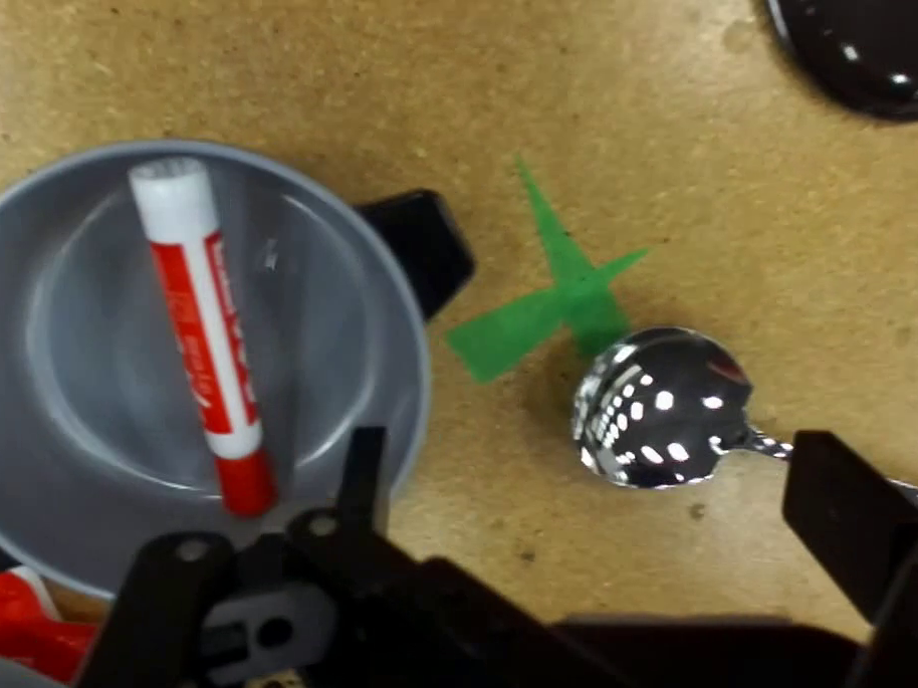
On the screen, to get to the marker near <171, 179>, which vertical direction does the pot near <73, 475> need to take? up
Is the marker near <171, 179> narrower than 30 mm or not? Write 1 for yes and 0 for no. 1
right or left: to end up in the horizontal centre of the frame, which way does the pot near <73, 475> move? right
Which way does the marker near <171, 179> need to move, left or right, to be horizontally centred in the photo? right
